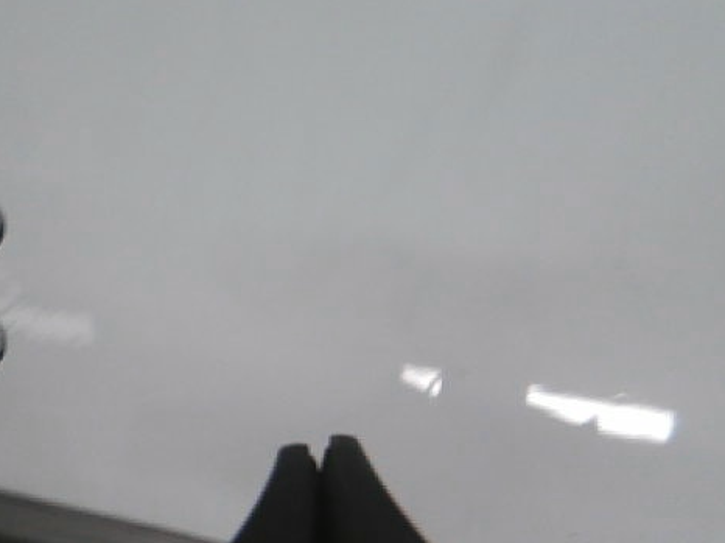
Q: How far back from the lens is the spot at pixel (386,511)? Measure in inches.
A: That's 3.6 in.
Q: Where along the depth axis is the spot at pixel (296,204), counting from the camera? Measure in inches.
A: Roughly 12.8 in.
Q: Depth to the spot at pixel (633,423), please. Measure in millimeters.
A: 299 mm or so.
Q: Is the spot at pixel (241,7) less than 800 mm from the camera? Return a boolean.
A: True
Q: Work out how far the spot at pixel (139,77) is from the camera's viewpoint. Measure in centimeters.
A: Somewhere near 34.0 cm.
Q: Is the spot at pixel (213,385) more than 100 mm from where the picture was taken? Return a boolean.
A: True
